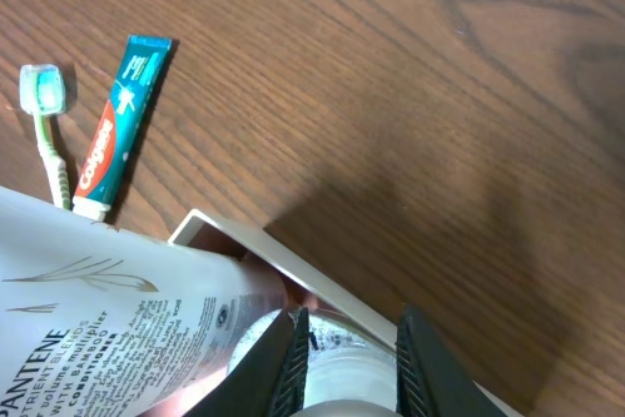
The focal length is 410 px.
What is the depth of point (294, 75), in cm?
28.0
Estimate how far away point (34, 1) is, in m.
0.315
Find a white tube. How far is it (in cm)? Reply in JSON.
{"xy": [103, 314], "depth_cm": 9.1}
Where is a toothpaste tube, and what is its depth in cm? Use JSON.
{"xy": [147, 48], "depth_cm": 28.7}
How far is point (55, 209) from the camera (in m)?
0.083
